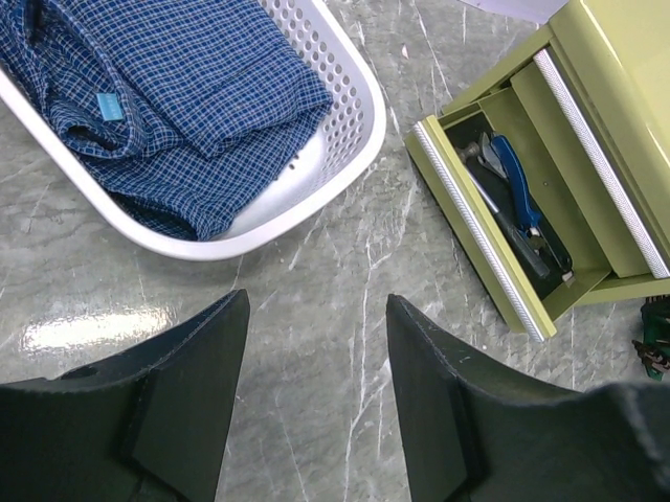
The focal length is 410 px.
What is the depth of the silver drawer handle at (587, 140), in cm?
38.1
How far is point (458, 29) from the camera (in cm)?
54.6
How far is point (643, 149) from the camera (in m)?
0.342
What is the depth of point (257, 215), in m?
0.359
